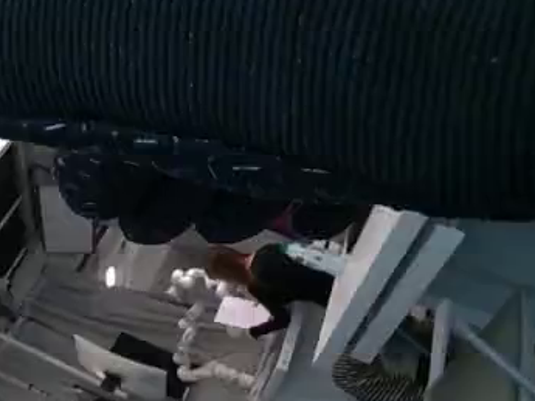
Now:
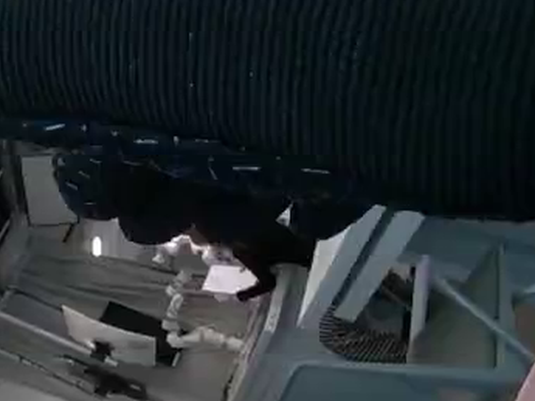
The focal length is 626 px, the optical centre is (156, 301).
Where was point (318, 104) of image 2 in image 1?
on the gripper
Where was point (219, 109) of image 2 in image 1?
on the gripper
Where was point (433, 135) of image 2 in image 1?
on the gripper
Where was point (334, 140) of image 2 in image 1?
on the gripper
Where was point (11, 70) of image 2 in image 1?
on the gripper
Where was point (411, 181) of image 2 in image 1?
on the gripper
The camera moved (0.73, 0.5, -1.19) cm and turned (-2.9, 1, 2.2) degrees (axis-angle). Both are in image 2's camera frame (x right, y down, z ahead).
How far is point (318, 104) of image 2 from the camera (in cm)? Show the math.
In image 1: it moves with the camera, so can't triangulate
Estimated depth ≈ 6.2 cm
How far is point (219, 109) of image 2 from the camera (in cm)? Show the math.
In image 1: it moves with the camera, so can't triangulate
Estimated depth ≈ 6.6 cm
